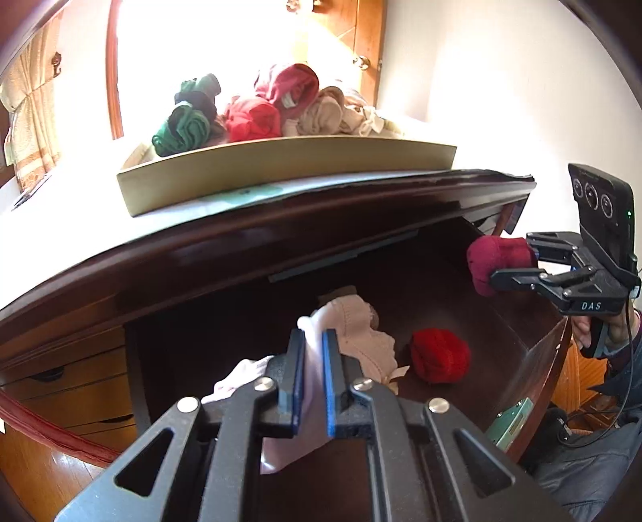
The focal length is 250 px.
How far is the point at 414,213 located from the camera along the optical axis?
0.635ft

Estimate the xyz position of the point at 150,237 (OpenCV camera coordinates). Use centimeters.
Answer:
(-7.8, -1.8, 9.7)

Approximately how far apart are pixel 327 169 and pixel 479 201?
228 mm

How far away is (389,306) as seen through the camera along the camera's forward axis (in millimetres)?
293

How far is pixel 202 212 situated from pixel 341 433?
4.40 inches

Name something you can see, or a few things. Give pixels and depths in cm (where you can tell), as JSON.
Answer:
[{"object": "shallow cardboard tray", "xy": [281, 169], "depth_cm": 13.8}, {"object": "bright red roll", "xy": [439, 355]}, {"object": "dark wooden drawer", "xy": [526, 321]}]

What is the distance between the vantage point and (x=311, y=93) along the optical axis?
0.624 ft

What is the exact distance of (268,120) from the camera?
0.620 feet

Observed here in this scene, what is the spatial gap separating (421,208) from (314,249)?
10.5cm

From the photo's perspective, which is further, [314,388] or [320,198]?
[320,198]

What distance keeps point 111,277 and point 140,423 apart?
83 mm

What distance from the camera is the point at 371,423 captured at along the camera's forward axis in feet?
0.214

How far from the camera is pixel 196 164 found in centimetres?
11.1

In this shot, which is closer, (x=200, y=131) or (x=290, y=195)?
(x=290, y=195)

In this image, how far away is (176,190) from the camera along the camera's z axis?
115 millimetres

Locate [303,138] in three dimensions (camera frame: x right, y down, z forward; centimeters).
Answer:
(-0.7, -8.1, 13.0)

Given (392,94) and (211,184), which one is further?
(392,94)

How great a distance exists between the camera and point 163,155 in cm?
18.7
